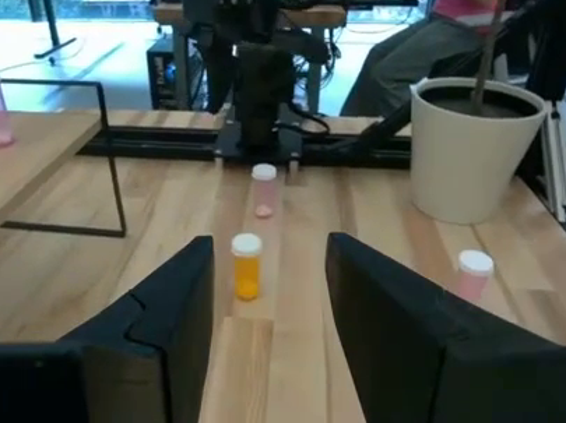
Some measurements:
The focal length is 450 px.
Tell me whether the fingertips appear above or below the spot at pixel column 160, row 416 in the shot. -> above
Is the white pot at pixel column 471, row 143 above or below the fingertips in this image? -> above
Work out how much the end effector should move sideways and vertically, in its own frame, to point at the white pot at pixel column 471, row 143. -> 24.1 centimetres to the right, 7.2 centimetres down
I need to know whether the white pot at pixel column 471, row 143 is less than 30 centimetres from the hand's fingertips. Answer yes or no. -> no
